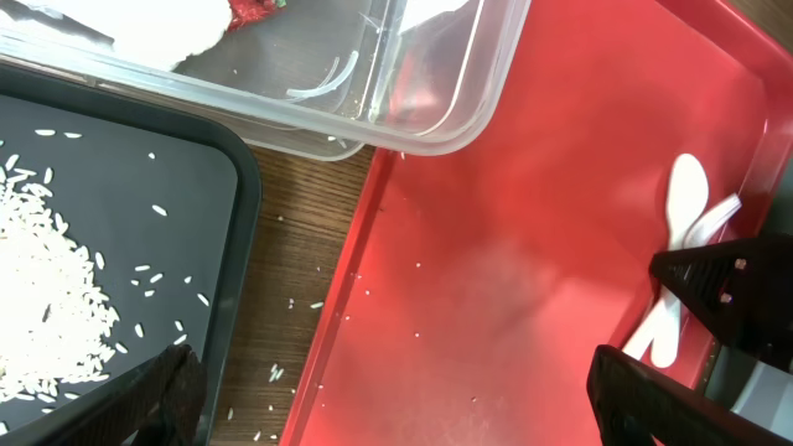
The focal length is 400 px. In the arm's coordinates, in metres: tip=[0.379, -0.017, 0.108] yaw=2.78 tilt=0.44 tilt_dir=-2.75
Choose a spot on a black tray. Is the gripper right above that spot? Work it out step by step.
Black tray: pixel (200, 180)
Going straight down, the gripper lands at: (320, 254)
Offset right in the image ≈ -0.053 m
Offset up in the image ≈ 0.040 m
Image right, in the arm's axes = (cos(yaw), sin(yaw)) = (cos(2.78), sin(2.78)) = (-0.935, 0.354)
Image up, in the arm's axes = (-sin(yaw), cos(yaw)) = (-0.354, -0.935)
Move = offset right · image right + offset up · image up = -0.053 · (-0.935, 0.354) + 0.040 · (-0.354, -0.935) = (0.035, -0.056) m
New position = tip + move = (0.379, -0.017) + (0.035, -0.056) = (0.414, -0.073) m
Length of the move = √(0.035² + (-0.056)²) = 0.066 m
Lined up (within 0.02 m)? 0.066 ≥ 0.02, so no
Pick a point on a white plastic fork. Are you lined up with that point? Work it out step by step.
White plastic fork: pixel (651, 330)
Going straight down, the gripper lands at: (320, 254)
Offset right in the image ≈ 0.229 m
Offset up in the image ≈ -0.069 m
Image right, in the arm's axes = (cos(yaw), sin(yaw)) = (cos(2.78), sin(2.78)) = (-0.935, 0.354)
Image up, in the arm's axes = (-sin(yaw), cos(yaw)) = (-0.354, -0.935)
Move = offset right · image right + offset up · image up = 0.229 · (-0.935, 0.354) + (-0.069) · (-0.354, -0.935) = (-0.190, 0.146) m
New position = tip + move = (0.379, -0.017) + (-0.190, 0.146) = (0.189, 0.129) m
Length of the move = √((-0.190)² + 0.146²) = 0.240 m
Lined up (within 0.02 m)? 0.240 ≥ 0.02, so no
